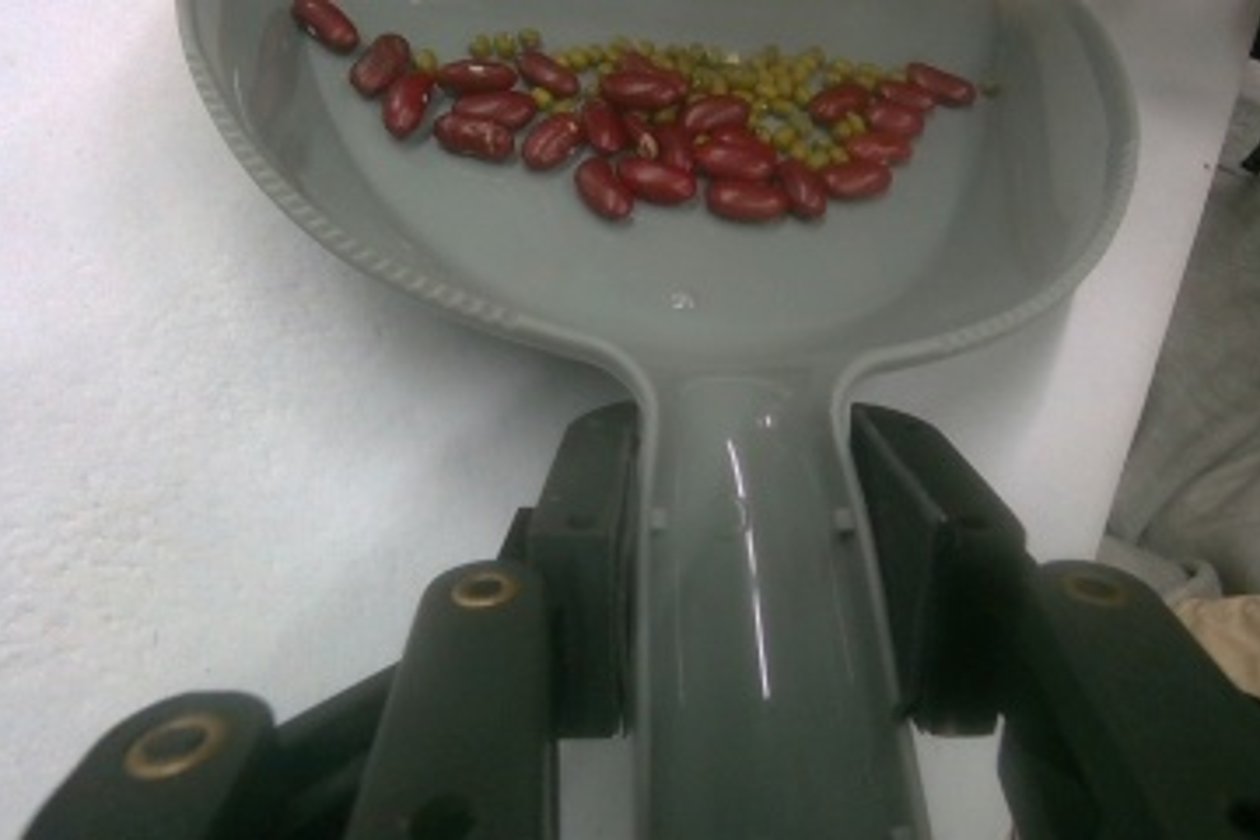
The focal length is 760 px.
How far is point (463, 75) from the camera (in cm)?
15.3
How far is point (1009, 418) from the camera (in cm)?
15.0
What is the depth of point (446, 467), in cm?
12.6
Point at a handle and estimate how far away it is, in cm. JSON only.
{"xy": [768, 722], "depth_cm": 7.2}
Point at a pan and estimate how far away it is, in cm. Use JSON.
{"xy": [736, 316], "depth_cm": 13.5}
